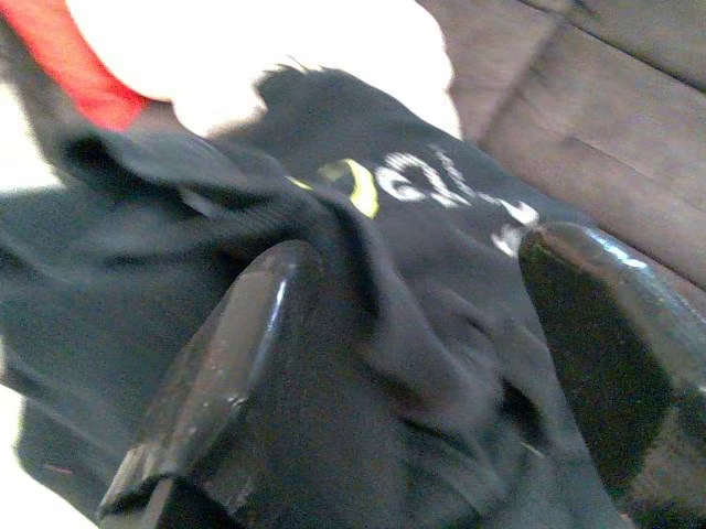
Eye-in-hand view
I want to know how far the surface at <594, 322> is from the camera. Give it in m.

0.074 metres.

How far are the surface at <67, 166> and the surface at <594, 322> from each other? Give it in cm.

11.0 centimetres.

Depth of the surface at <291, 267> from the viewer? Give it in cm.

8.1 centimetres.

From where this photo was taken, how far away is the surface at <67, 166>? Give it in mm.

97 millimetres.

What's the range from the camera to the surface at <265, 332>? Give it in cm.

6.7 centimetres.

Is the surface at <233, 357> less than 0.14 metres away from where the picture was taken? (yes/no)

Yes.

